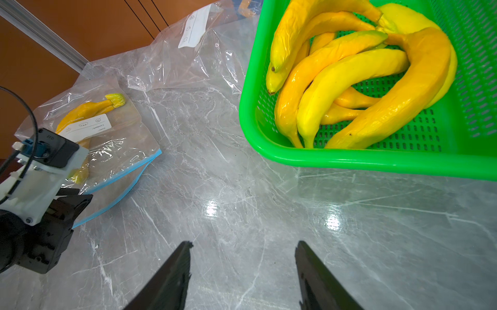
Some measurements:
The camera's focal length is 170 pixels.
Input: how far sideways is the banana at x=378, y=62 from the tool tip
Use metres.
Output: 0.161 m right
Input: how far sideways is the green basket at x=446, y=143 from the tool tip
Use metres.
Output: 0.232 m right
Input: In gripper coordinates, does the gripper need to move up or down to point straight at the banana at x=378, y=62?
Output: up
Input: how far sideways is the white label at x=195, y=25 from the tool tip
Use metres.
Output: 0.093 m left
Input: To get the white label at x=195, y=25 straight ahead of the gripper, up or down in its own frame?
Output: up
